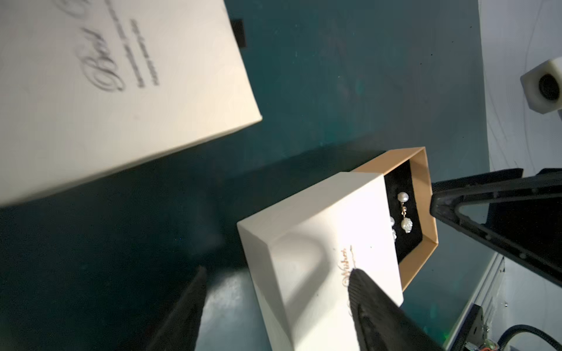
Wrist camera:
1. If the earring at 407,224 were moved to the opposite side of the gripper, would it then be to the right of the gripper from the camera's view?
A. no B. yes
A.
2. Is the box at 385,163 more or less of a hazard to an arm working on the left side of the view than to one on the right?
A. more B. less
B.
